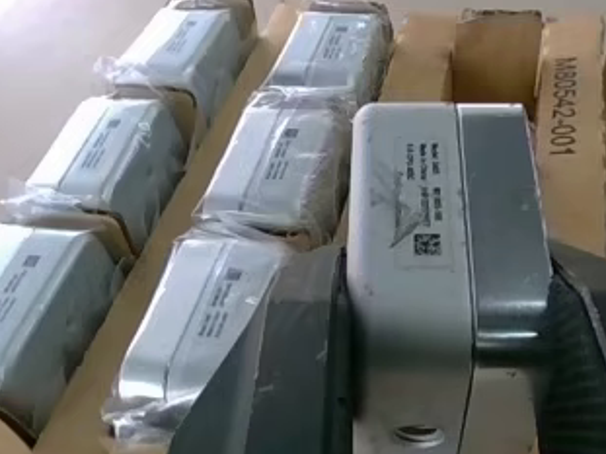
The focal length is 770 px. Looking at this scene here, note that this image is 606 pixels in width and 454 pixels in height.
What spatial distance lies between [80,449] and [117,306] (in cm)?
3.4

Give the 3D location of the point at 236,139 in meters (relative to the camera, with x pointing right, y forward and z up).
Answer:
(-0.016, 0.186, 0.021)

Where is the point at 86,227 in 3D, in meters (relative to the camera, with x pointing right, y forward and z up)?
(-0.048, 0.176, 0.000)

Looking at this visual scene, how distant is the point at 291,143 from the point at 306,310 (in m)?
0.102

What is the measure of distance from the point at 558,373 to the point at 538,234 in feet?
0.054

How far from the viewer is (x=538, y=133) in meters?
0.197

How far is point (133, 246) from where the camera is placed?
184 mm

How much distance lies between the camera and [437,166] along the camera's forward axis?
3.86 inches

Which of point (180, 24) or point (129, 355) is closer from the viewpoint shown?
point (129, 355)

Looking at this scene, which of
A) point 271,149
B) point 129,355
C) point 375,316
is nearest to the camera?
point 375,316

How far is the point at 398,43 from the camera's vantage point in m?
0.232

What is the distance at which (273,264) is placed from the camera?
153 mm

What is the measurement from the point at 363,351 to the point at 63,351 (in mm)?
93

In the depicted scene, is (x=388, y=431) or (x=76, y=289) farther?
(x=76, y=289)

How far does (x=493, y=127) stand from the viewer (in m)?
0.103

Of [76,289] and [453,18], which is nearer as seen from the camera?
[76,289]

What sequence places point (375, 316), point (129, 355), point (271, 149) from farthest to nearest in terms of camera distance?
point (271, 149) > point (129, 355) > point (375, 316)

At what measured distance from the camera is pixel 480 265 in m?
0.087

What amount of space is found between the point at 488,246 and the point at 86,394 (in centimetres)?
9.8

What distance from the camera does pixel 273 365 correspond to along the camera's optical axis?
74 millimetres

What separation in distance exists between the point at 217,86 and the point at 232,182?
55 mm

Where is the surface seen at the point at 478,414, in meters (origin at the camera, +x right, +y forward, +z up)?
(0.021, 0.091, -0.022)

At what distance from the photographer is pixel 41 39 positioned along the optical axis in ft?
1.024
